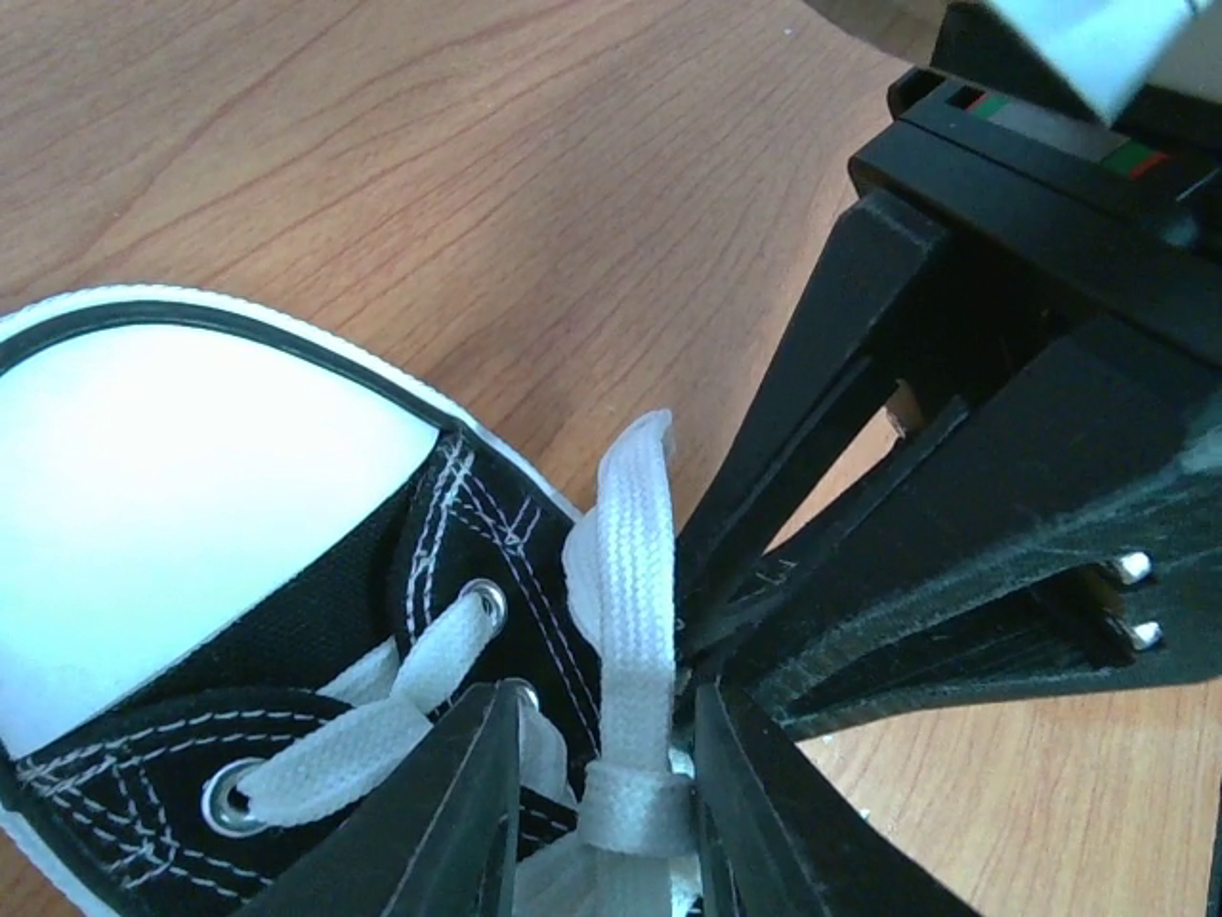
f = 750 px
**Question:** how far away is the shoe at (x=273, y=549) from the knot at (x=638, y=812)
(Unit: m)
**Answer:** 0.059

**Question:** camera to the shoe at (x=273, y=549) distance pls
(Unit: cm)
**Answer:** 10.1

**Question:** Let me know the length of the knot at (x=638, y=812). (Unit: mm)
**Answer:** 14

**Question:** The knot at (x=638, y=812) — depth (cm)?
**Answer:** 8.8

